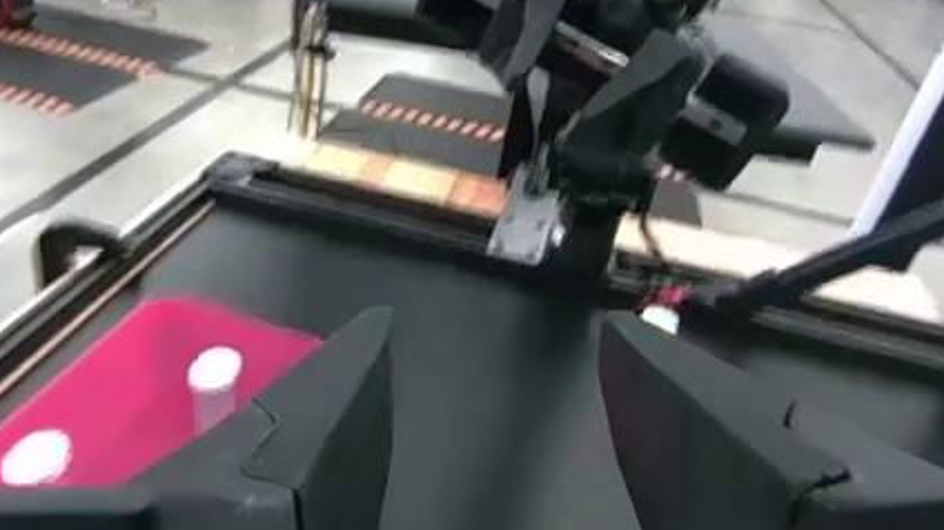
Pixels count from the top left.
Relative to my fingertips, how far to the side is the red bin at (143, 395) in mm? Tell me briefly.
Just about 206mm left.

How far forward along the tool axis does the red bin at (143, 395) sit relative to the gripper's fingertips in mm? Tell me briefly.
312mm.

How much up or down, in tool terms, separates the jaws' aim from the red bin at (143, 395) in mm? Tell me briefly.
You need 222mm down.

